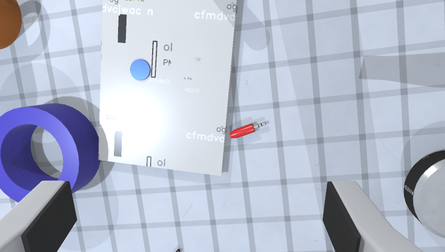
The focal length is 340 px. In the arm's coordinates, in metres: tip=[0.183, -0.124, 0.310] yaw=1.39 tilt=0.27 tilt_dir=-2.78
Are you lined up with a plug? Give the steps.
Plug: at (245, 130)
Going straight down, the gripper lands at: (249, 117)
Offset right in the picture ≈ -0.004 m
Offset up in the picture ≈ -0.013 m
Picture right, in the arm's axes = (cos(yaw), sin(yaw)) = (cos(1.39), sin(1.39)) = (0.180, 0.984)
Picture up, in the arm's axes = (-sin(yaw), cos(yaw)) = (-0.984, 0.180)
Move = offset right × picture right + offset up × picture up = -0.004 × (0.180, 0.984) + (-0.013) × (-0.984, 0.180) = (0.012, -0.006) m
New position = tip + move = (0.183, -0.124) + (0.012, -0.006) = (0.195, -0.130) m
Distance to move = √(0.012² + (-0.006)²) = 0.013 m
Lined up (within 0.02 m)? 0.013 < 0.02, so yes
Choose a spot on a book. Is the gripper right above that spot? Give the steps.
Book: at (175, 86)
Going straight down, the gripper lands at: (249, 117)
Offset right in the picture ≈ -0.081 m
Offset up in the picture ≈ 0.035 m
Picture right, in the arm's axes = (cos(yaw), sin(yaw)) = (cos(1.39), sin(1.39)) = (0.180, 0.984)
Picture up, in the arm's axes = (-sin(yaw), cos(yaw)) = (-0.984, 0.180)
Move = offset right × picture right + offset up × picture up = -0.081 × (0.180, 0.984) + 0.035 × (-0.984, 0.180) = (-0.049, -0.073) m
New position = tip + move = (0.183, -0.124) + (-0.049, -0.073) = (0.134, -0.197) m
Distance to move = √((-0.049)² + (-0.073)²) = 0.088 m
Lined up (within 0.02 m)? 0.088 ≥ 0.02, so no
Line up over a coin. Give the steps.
Coin: at (140, 70)
Going straight down, the gripper lands at: (249, 117)
Offset right in the picture ≈ -0.120 m
Offset up in the picture ≈ 0.053 m
Picture right, in the arm's axes = (cos(yaw), sin(yaw)) = (cos(1.39), sin(1.39)) = (0.180, 0.984)
Picture up, in the arm's axes = (-sin(yaw), cos(yaw)) = (-0.984, 0.180)
Move = offset right × picture right + offset up × picture up = -0.120 × (0.180, 0.984) + 0.053 × (-0.984, 0.180) = (-0.074, -0.109) m
New position = tip + move = (0.183, -0.124) + (-0.074, -0.109) = (0.109, -0.233) m
Distance to move = √((-0.074)² + (-0.109)²) = 0.132 m
Lined up to begin with (within 0.02 m)? 0.132 ≥ 0.02, so no
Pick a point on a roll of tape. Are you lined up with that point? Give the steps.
Roll of tape: at (67, 135)
Going straight down, the gripper lands at: (249, 117)
Offset right in the picture ≈ -0.190 m
Offset up in the picture ≈ -0.014 m
Picture right, in the arm's axes = (cos(yaw), sin(yaw)) = (cos(1.39), sin(1.39)) = (0.180, 0.984)
Picture up, in the arm's axes = (-sin(yaw), cos(yaw)) = (-0.984, 0.180)
Move = offset right × picture right + offset up × picture up = -0.190 × (0.180, 0.984) + (-0.014) × (-0.984, 0.180) = (-0.020, -0.189) m
New position = tip + move = (0.183, -0.124) + (-0.020, -0.189) = (0.163, -0.313) m
Distance to move = √((-0.020)² + (-0.189)²) = 0.190 m
Lined up (within 0.02 m)? 0.190 ≥ 0.02, so no
